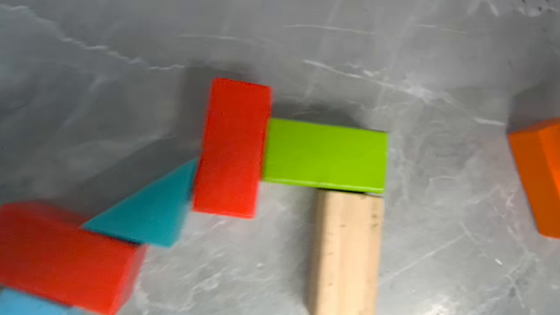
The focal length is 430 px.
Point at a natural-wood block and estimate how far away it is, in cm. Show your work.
Position in the image: (345, 267)
Edges: (313, 258), (379, 263)
Size in pixels = √((379 - 313)² + (263 - 258)²) = 66 px
Real size ≈ 3.2 cm
Depth = focal length · real size / size in pixels = 430 · 3.2 / 66 = 20.8 cm
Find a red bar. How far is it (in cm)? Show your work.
Position in the image: (238, 112)
Edges: (202, 143), (263, 152)
Size in pixels = √((263 - 202)² + (152 - 143)²) = 62 px
Real size ≈ 2.8 cm
Depth = focal length · real size / size in pixels = 430 · 2.8 / 62 = 19.4 cm
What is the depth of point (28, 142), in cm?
21.1
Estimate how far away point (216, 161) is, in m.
0.197
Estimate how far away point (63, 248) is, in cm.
18.1
